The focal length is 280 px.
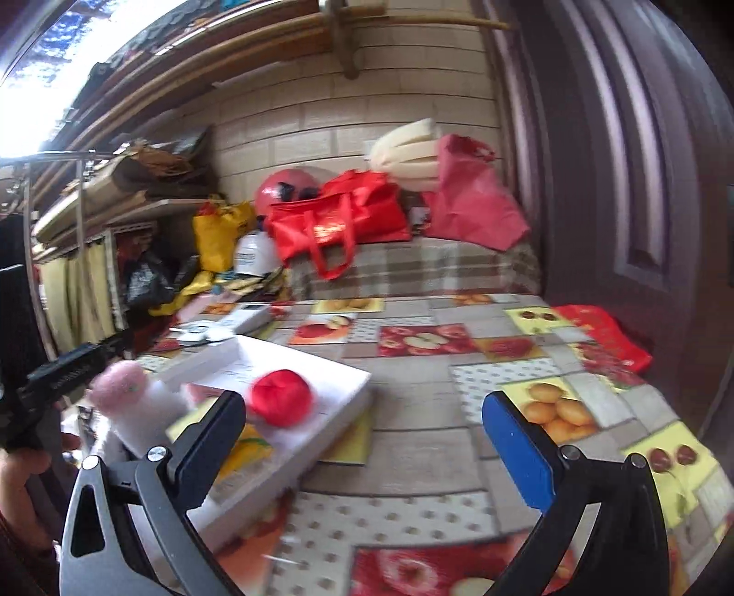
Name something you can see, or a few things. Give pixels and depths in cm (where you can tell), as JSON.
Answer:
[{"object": "red bag", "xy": [610, 339]}, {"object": "red ball", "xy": [280, 397], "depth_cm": 26.2}, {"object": "box", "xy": [349, 381], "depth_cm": 31.1}]

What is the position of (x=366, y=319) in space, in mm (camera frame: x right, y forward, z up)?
(6, 571, -17)

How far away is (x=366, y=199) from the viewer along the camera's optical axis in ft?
2.35

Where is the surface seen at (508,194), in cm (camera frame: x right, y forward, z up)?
(40.2, 67.0, 32.7)

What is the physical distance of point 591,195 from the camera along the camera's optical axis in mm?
589

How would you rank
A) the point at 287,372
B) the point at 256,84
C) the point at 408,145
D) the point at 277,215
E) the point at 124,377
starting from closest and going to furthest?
the point at 124,377, the point at 287,372, the point at 408,145, the point at 277,215, the point at 256,84

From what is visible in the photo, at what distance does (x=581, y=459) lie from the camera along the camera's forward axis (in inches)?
2.17

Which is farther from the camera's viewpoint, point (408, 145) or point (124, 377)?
point (408, 145)

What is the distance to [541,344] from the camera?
39.9 centimetres

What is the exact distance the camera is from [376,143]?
2.511ft

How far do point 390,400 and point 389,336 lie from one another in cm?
18.1

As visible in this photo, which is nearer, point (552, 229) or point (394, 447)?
point (394, 447)

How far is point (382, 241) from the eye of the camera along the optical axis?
0.78 meters

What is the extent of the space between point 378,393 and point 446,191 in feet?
1.91

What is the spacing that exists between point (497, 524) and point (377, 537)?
9.1cm

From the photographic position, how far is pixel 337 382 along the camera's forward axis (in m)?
0.32

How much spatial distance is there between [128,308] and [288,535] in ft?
3.73

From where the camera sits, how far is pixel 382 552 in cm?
14.4
